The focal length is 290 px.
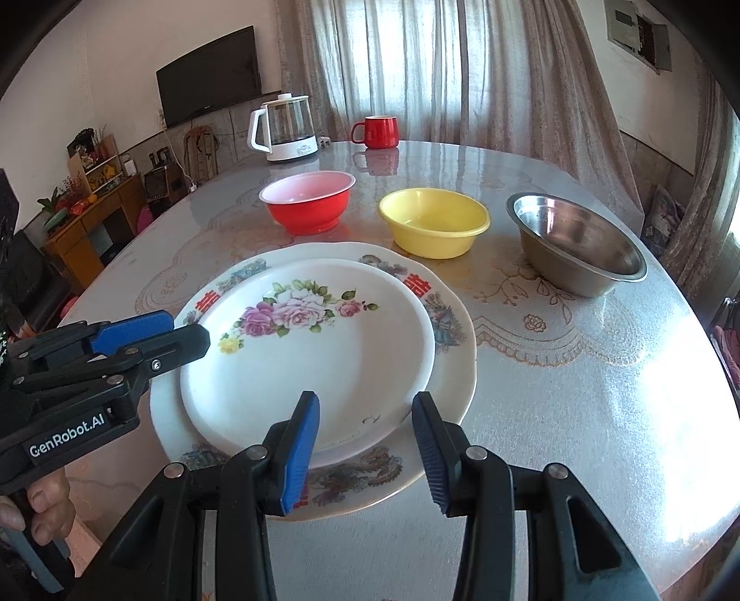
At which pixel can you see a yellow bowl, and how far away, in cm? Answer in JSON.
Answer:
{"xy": [434, 221], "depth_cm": 31.2}

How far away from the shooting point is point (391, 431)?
0.396 ft

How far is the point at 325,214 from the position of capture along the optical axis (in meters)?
0.297

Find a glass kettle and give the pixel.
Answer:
(283, 130)

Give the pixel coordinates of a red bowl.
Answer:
[308, 200]

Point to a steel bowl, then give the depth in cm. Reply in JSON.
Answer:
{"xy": [576, 243], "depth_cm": 25.7}

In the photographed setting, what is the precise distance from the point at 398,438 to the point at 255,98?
7.517 feet

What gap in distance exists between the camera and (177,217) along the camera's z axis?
1.447 feet

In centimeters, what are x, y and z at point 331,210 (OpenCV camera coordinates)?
(-3.6, -12.5, 29.5)

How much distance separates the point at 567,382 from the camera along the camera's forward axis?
0.548 ft

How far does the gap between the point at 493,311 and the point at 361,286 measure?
0.113 meters

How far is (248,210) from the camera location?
0.401 meters

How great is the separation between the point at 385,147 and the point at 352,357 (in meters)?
0.650

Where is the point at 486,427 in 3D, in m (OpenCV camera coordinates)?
(0.074, 0.063, 0.154)

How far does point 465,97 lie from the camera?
1.230 m

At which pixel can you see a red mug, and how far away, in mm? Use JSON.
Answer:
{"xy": [377, 132], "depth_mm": 595}

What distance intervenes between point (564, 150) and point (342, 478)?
73.46 inches

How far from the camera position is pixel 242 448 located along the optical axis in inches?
4.58

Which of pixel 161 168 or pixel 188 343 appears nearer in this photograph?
pixel 188 343

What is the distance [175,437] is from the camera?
0.116m

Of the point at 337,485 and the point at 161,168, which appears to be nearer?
the point at 337,485

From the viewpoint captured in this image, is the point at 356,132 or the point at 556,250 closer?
the point at 556,250

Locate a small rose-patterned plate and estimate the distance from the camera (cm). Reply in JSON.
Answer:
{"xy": [315, 352], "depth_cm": 18.0}
